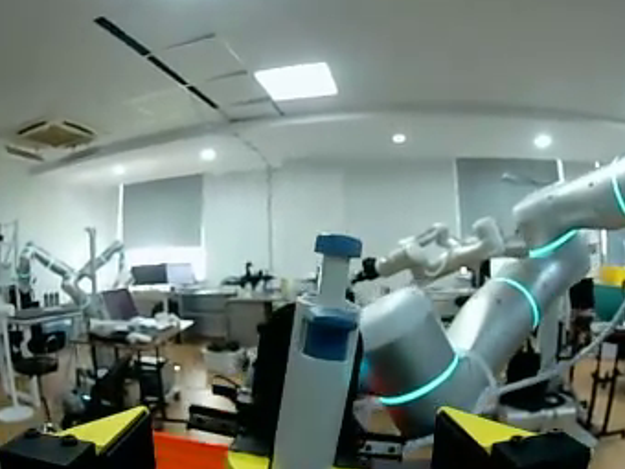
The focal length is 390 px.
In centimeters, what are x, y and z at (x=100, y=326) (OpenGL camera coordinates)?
(-114.3, -47.9, -184.1)

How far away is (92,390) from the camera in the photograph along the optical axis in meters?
0.887

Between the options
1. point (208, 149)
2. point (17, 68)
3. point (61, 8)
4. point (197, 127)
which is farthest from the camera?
point (208, 149)

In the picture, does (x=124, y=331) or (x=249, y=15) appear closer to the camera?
(x=124, y=331)

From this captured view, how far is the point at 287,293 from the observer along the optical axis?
4.416 metres

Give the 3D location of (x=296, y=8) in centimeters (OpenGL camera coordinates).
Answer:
(-7.6, 138.9, -210.1)

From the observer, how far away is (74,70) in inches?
93.51

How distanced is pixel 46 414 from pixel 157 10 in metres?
2.712

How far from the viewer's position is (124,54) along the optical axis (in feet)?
7.681

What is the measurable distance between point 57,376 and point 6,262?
1.880 m

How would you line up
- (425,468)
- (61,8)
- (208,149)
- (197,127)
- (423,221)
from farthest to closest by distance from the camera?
(423,221), (208,149), (197,127), (61,8), (425,468)

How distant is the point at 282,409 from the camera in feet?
0.434

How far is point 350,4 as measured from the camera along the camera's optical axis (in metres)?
2.074

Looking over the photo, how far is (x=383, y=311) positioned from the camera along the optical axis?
394 millimetres

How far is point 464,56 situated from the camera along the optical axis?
2639mm

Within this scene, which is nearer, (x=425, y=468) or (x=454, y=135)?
(x=425, y=468)

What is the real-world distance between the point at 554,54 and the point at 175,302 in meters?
5.492

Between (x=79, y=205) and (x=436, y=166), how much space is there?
5.455m

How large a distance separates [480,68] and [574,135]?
1.973 metres

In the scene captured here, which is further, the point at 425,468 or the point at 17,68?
the point at 17,68

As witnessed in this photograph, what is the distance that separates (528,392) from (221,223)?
4690 mm

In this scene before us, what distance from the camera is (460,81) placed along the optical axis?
10.176 ft

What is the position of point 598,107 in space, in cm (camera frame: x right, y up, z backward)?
(297.5, 139.5, -311.3)
